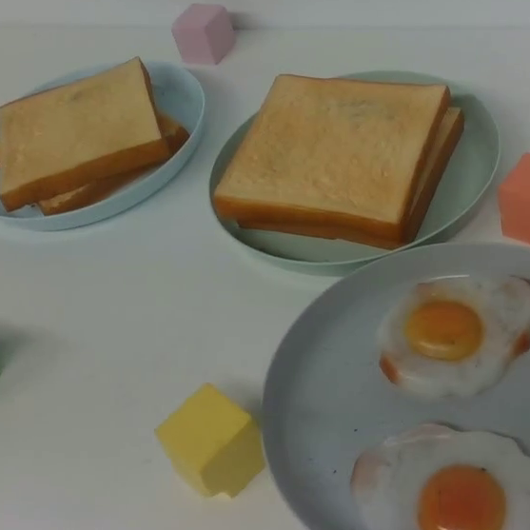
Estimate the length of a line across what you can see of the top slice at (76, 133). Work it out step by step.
Real size: about 11.4 cm
Opposite edges: (1, 159), (153, 107)
Size in pixels = sqrt((153 - 1)^2 + (159 - 107)^2) = 161 px
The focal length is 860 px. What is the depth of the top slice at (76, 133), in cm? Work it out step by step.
Depth = focal length * real size / size in pixels = 860 * 11.4 / 161 = 60.9 cm
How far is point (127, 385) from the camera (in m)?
0.476
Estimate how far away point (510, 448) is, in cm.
38.9
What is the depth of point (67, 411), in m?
0.473
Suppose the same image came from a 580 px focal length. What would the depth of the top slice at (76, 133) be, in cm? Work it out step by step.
Depth = focal length * real size / size in pixels = 580 * 11.4 / 161 = 41.1 cm
